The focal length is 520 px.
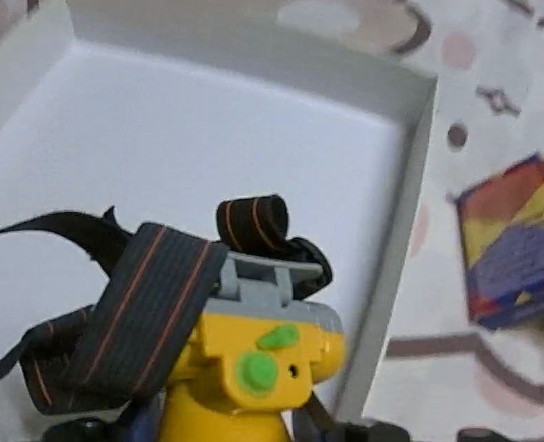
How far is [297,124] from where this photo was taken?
13.03 inches

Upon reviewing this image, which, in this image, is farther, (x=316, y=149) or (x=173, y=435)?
(x=316, y=149)

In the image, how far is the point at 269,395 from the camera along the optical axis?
11.2cm

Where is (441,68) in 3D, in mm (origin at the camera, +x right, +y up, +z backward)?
(129, 117, -366)

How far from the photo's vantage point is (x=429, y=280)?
0.274 m

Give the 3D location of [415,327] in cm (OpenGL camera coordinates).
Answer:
(7.6, -5.4, -25.8)

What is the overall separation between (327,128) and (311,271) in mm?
199

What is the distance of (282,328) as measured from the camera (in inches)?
4.77

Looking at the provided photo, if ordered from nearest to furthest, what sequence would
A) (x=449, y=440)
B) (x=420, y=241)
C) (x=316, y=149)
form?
1. (x=449, y=440)
2. (x=420, y=241)
3. (x=316, y=149)

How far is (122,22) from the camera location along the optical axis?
34.3cm

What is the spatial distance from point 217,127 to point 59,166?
0.103 metres

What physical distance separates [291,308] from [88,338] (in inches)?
2.05

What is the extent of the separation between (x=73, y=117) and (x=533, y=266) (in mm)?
295

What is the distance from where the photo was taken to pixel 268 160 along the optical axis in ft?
1.030

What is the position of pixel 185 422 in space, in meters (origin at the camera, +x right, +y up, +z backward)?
(-0.019, -0.046, -0.110)

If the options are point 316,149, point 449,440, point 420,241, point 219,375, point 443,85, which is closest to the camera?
point 219,375

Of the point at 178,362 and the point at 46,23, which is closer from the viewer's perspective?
the point at 178,362

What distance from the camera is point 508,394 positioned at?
236mm

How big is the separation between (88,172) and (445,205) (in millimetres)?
218

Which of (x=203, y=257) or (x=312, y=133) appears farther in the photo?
(x=312, y=133)

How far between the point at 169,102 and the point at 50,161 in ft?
0.288

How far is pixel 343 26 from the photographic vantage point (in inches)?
15.32

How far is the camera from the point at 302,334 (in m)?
0.125
